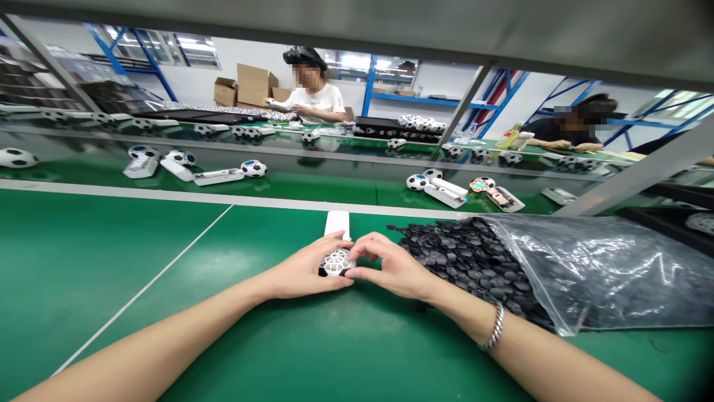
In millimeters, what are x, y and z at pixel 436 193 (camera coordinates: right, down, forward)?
(238, -30, 494)

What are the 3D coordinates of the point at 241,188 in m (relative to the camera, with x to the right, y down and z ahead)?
(-0.324, -0.050, 0.515)

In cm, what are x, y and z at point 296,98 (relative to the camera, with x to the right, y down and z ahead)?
(-40.1, -99.0, 127.6)

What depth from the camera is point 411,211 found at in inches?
15.88

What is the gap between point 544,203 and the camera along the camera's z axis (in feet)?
2.00

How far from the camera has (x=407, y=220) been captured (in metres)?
0.40

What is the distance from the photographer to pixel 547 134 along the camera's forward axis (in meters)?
1.37

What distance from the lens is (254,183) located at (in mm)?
527

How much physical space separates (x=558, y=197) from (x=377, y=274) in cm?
73.5

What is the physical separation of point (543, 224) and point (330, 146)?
1.49 metres

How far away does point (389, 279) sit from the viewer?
0.21 meters

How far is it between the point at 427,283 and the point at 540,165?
198.1cm

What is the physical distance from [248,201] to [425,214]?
409 millimetres

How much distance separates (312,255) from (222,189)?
1.412 ft

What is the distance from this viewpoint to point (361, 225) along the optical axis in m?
0.38

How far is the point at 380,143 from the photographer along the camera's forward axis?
1146mm

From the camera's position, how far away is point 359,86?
290.2 centimetres
